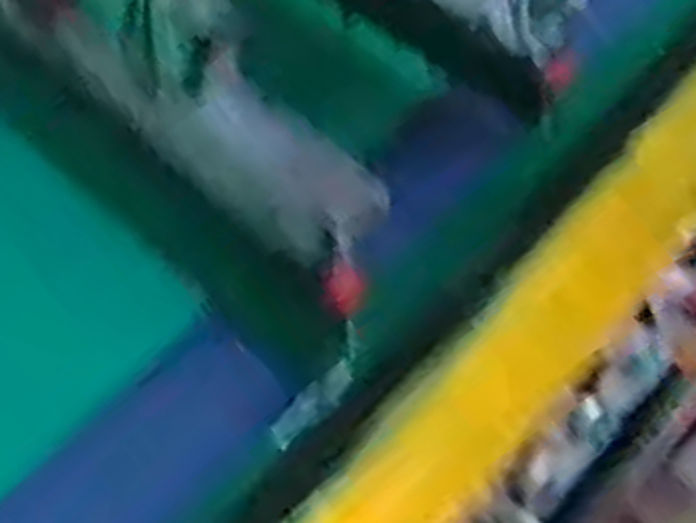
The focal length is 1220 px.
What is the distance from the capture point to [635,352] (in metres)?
0.792

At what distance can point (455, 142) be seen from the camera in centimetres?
60.8

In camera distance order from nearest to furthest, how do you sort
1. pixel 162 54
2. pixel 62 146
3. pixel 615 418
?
pixel 162 54 → pixel 62 146 → pixel 615 418

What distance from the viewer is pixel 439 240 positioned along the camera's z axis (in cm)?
60.6

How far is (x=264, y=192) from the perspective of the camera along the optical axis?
1.617 feet

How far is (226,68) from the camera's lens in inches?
20.05

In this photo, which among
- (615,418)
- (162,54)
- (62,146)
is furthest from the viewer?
(615,418)

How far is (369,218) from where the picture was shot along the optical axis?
49.4 cm

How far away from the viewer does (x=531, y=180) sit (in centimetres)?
60.1

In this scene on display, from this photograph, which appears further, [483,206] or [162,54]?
[483,206]

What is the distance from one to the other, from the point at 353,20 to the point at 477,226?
0.119 m

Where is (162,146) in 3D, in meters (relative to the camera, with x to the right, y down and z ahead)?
(-0.079, -0.049, 0.512)

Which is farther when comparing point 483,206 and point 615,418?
point 615,418

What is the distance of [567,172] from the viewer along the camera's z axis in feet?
1.950

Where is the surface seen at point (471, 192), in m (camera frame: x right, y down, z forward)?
(0.060, -0.035, 0.607)

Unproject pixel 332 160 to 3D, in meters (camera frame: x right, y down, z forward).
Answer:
(-0.007, -0.042, 0.500)

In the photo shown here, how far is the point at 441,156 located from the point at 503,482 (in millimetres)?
215

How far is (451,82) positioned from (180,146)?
163mm

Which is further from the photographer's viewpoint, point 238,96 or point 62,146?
point 62,146

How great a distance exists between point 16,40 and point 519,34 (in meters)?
0.225

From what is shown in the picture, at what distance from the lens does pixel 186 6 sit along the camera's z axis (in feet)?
1.579

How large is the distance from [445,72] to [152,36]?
174 millimetres

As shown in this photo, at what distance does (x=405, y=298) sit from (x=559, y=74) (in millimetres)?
125
